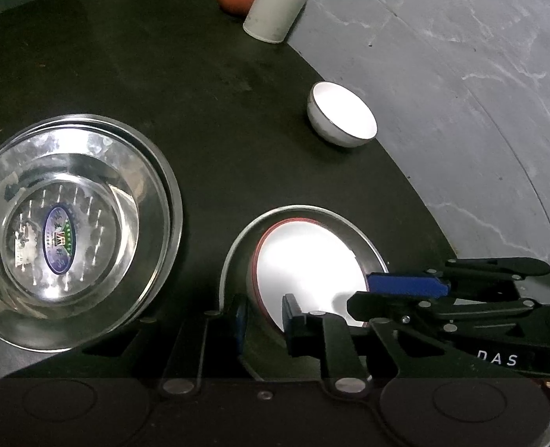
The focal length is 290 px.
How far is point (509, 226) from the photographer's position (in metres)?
0.27

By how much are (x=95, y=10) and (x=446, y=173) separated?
20.39 inches

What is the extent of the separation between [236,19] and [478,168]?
39.4 centimetres

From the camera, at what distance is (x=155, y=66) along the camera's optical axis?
0.858 feet

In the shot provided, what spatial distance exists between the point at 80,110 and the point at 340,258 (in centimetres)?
25.0

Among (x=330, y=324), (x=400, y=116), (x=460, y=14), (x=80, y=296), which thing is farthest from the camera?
(x=400, y=116)

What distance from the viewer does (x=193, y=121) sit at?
25.0 cm

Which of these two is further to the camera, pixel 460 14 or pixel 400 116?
pixel 400 116

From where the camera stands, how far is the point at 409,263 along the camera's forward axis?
28.9cm

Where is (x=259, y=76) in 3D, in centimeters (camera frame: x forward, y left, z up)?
(31.8, 1.8, 17.5)

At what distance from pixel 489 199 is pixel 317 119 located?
0.744ft

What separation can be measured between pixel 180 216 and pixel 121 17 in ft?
1.06

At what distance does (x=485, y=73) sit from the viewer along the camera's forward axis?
0.22m

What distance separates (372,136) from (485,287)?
0.20m

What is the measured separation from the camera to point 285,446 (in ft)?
0.14

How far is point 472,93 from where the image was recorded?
24.6 centimetres

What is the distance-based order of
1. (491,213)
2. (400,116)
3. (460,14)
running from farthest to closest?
(400,116) > (491,213) > (460,14)

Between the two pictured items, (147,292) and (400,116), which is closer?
(147,292)

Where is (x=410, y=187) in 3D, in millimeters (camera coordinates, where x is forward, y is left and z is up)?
(349, -175, 47)

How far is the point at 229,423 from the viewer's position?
0.05 meters

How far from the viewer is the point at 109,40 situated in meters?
0.25

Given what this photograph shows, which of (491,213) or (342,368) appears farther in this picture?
(491,213)

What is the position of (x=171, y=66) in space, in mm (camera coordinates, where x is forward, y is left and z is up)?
(270, 111, 171)
